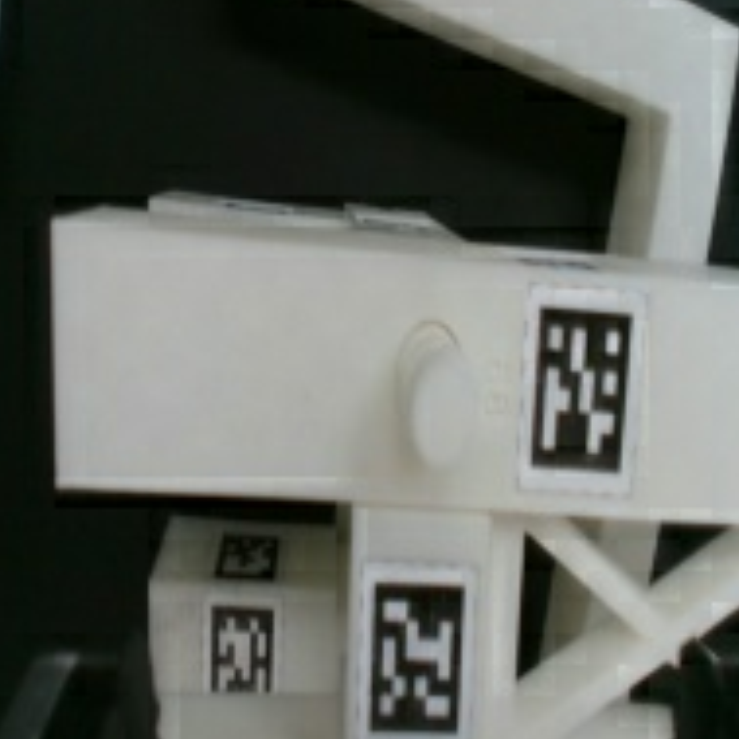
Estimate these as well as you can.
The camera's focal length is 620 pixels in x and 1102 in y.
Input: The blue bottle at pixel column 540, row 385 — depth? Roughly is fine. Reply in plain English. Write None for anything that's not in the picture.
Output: None
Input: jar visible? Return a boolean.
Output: False
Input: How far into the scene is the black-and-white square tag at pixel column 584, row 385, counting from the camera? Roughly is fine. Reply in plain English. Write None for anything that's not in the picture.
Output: The estimated depth of the black-and-white square tag at pixel column 584, row 385 from the camera is 13 centimetres.
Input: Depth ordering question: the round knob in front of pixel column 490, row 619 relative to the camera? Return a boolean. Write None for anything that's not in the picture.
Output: True
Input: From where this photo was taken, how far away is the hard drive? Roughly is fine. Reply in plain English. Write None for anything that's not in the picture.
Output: None
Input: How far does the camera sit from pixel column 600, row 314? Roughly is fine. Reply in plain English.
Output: The depth at pixel column 600, row 314 is 13 centimetres.
